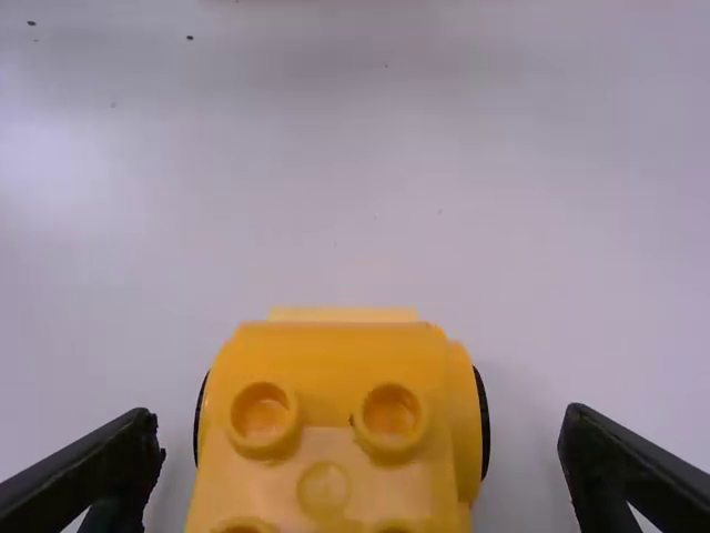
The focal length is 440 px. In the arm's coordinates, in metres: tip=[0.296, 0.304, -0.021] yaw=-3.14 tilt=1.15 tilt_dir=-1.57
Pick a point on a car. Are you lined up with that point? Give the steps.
Car: pixel (334, 388)
Going straight down, the gripper lands at: (359, 431)
Gap right in the image: about -0.004 m
Gap up in the image: about -0.004 m
Image right, in the arm's axes = (cos(yaw), sin(yaw)) = (cos(-3.14), sin(-3.14)) = (-1.000, -0.002)
Image up, in the arm's axes = (-sin(yaw), cos(yaw)) = (0.002, -1.000)
Move = gap right * image right + gap up * image up = -0.004 * (-1.000, -0.002) + (-0.004) * (0.002, -1.000) = (0.004, 0.004) m
New position = tip + move = (0.296, 0.304) + (0.004, 0.004) = (0.300, 0.308) m
Length of the move = sqrt(0.004^2 + 0.004^2) = 0.006 m
Lined up (within 0.02 m)? 0.006 < 0.02, so yes
